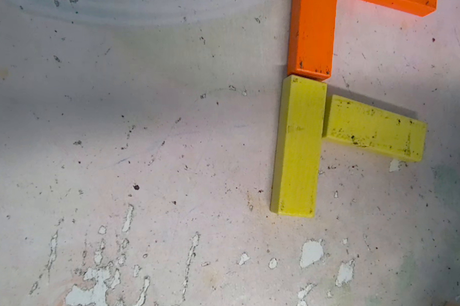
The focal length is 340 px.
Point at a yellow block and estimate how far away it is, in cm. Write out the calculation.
Location: (303, 92)
Edge pixels: (276, 143), (320, 148)
Apparent span = √((320 - 276)² + (148 - 143)²) = 44 px
True span ≈ 3.2 cm
Distance = focal length × true span / apparent span = 340 × 3.2 / 44 = 24.7 cm
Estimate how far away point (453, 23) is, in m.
0.289
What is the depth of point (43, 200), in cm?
19.4
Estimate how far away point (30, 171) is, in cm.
19.1
